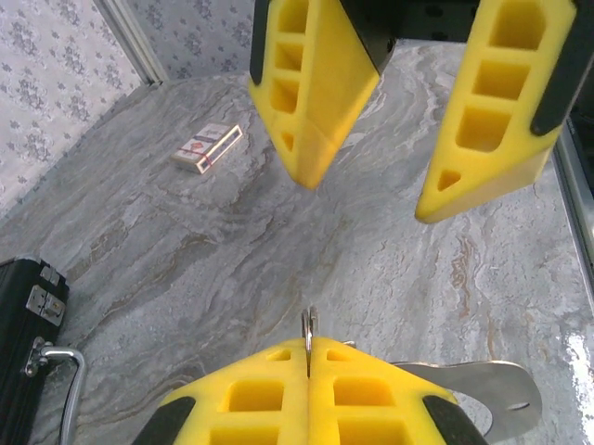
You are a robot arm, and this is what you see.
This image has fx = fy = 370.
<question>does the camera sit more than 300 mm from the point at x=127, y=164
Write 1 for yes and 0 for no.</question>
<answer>1</answer>
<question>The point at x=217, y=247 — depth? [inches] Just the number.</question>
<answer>15.1</answer>
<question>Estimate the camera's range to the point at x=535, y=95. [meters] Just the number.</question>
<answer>0.081</answer>
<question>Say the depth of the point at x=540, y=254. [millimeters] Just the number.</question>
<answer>284</answer>
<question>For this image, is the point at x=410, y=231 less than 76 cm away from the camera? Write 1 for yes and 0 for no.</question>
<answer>1</answer>
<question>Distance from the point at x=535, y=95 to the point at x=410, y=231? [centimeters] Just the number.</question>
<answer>25.8</answer>
